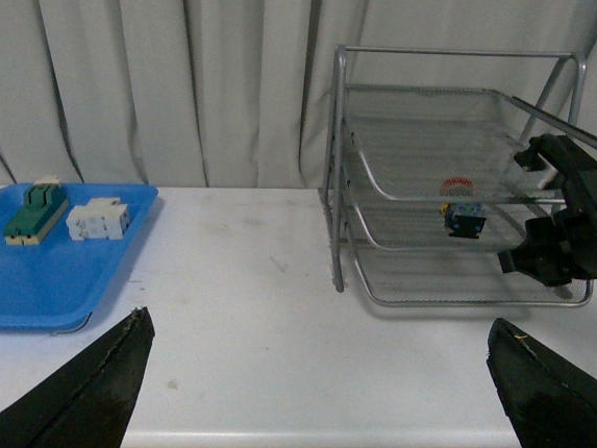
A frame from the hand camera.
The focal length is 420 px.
Work out how long the green terminal block is.
about 11.2 centimeters
Tell me the distance between the rack seen at column 439, row 124 and the green terminal block seen at column 45, row 200.
about 62.6 centimeters
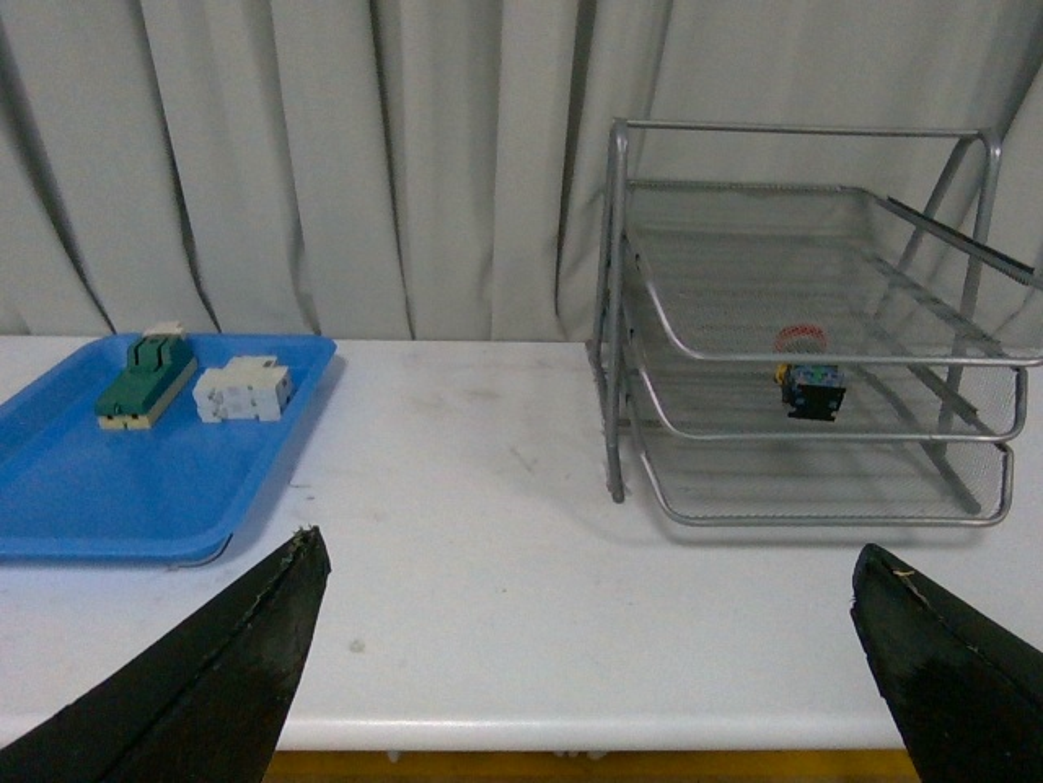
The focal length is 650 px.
Tell me the distance between the green terminal block seen at column 160, row 359 and the blue tray seen at column 186, row 472.
about 14.6 centimeters
